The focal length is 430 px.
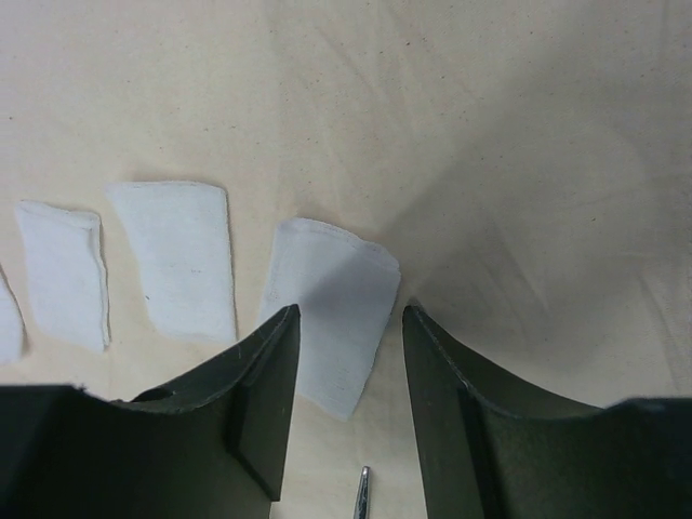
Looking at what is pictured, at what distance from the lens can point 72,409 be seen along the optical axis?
36 millimetres

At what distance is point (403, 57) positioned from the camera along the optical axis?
0.120 meters

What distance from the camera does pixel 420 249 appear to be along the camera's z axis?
0.137m

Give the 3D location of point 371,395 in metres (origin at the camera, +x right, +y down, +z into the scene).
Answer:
(0.006, 0.049, 0.162)

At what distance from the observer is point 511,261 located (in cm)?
12.8

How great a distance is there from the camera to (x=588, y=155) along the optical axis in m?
0.112

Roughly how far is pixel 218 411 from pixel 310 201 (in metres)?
0.091

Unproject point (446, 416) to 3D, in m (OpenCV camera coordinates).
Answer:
(0.018, 0.029, 0.082)

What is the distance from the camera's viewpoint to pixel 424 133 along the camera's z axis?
124 millimetres

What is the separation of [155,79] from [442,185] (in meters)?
0.108

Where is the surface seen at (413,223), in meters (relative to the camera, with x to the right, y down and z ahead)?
(0.019, -0.014, 0.134)

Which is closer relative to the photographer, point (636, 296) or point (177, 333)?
point (636, 296)

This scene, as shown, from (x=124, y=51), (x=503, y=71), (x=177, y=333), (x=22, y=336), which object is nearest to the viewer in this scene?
(x=503, y=71)

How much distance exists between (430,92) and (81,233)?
0.160 m

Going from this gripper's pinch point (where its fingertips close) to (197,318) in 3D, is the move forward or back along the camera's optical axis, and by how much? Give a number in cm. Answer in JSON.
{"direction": "forward", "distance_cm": 2.8}

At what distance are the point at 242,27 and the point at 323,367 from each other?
0.121 meters

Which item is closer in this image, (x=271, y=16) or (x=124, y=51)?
(x=271, y=16)

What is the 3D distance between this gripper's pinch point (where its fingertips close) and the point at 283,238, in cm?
3.7

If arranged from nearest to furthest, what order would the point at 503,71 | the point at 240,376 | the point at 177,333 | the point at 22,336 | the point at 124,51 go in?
the point at 240,376
the point at 503,71
the point at 124,51
the point at 177,333
the point at 22,336

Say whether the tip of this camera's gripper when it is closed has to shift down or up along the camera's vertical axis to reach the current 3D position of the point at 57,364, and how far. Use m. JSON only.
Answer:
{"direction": "down", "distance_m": 0.034}

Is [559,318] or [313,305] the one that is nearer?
[559,318]

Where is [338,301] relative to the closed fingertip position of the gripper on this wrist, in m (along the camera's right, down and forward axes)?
(-0.004, -0.005, 0.003)

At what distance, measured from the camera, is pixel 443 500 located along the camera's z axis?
0.086 m

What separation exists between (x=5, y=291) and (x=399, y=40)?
0.228m

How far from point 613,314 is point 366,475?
4.50 inches

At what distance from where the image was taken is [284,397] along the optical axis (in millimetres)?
118

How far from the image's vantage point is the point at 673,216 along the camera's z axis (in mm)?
111
